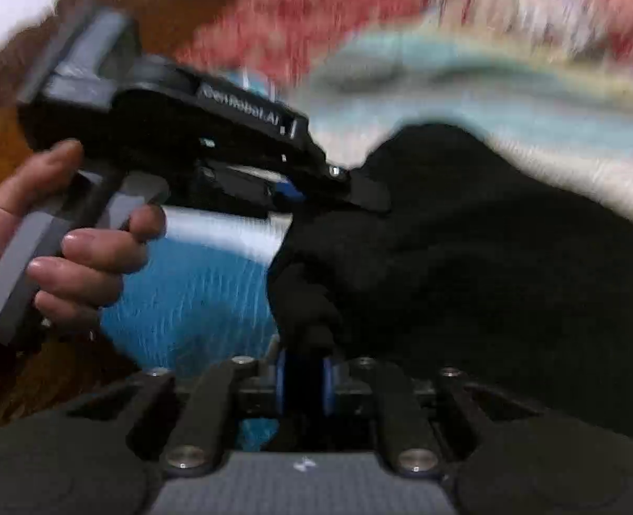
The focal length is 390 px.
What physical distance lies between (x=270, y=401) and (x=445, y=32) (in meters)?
0.802

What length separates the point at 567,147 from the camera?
11.98 inches

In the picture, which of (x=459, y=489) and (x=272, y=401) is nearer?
(x=459, y=489)

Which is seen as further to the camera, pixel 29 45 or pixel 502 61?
pixel 29 45

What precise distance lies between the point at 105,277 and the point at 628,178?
370 mm

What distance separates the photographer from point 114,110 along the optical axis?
141mm

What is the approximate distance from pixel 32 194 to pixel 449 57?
70.7 centimetres

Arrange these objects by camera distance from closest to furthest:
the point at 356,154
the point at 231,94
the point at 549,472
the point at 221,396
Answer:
the point at 549,472
the point at 221,396
the point at 231,94
the point at 356,154

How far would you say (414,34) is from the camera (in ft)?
2.347

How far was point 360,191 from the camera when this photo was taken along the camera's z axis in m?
0.183

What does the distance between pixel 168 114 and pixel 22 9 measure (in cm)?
116.0

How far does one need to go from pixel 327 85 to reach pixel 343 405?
77.3cm

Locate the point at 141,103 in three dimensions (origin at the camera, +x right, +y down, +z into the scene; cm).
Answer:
(-7.0, -6.2, 13.8)

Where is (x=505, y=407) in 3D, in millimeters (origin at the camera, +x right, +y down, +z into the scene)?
(41, 32, 74)

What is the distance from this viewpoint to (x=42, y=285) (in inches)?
5.56

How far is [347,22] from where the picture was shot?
34.02 inches

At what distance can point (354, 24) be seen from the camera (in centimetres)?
85.8

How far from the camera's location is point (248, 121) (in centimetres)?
15.4

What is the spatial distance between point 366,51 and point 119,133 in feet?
2.581

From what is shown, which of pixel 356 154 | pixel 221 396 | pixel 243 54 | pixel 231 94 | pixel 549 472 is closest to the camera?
pixel 549 472

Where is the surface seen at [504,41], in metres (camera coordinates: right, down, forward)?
(0.343, -0.384, 0.567)

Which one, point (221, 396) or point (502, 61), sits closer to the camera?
point (221, 396)

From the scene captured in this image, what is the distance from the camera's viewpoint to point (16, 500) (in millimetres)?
35
